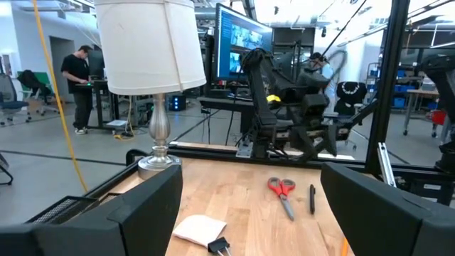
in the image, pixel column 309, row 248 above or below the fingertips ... below
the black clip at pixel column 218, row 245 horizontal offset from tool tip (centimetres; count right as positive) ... -2.9
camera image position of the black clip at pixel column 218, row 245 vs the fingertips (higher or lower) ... lower
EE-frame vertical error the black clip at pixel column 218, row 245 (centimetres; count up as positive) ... -25.3
